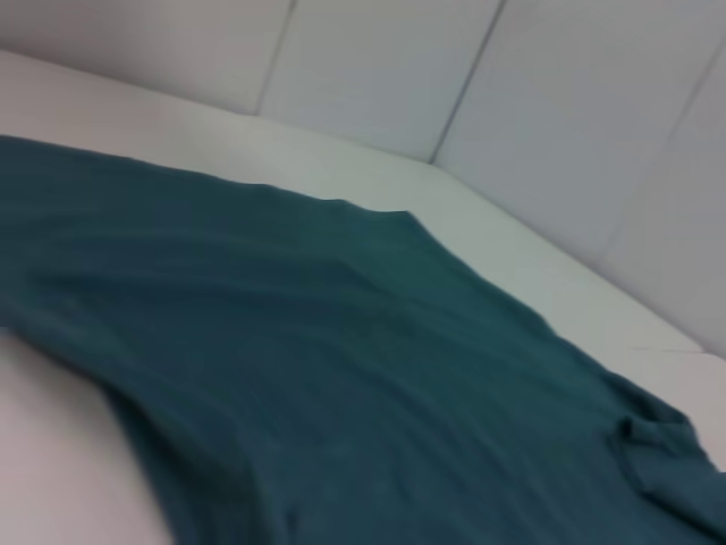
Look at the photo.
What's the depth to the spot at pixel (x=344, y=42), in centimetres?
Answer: Roughly 105.1cm
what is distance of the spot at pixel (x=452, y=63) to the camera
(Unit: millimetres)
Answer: Roughly 1182mm
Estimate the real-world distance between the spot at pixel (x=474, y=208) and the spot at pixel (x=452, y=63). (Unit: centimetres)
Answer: Roughly 27.7cm
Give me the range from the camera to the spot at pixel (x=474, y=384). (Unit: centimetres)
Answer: Roughly 50.0cm
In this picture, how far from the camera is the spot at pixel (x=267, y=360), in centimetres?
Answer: Roughly 42.3cm
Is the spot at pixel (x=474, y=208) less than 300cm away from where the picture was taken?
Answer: Yes
